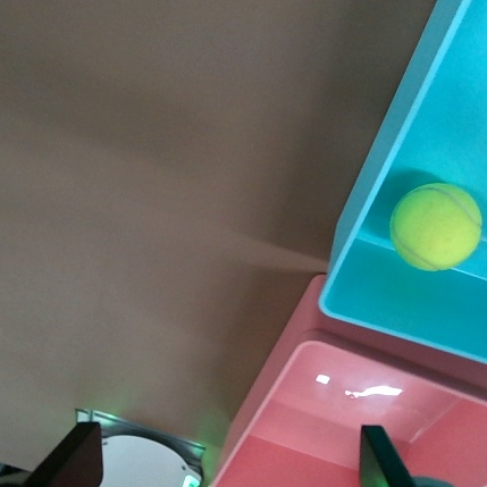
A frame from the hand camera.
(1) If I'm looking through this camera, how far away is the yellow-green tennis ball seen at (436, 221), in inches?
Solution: 13.0
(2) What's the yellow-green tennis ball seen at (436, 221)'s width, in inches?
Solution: 2.7
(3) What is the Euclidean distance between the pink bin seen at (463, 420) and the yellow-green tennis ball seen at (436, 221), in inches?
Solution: 11.1
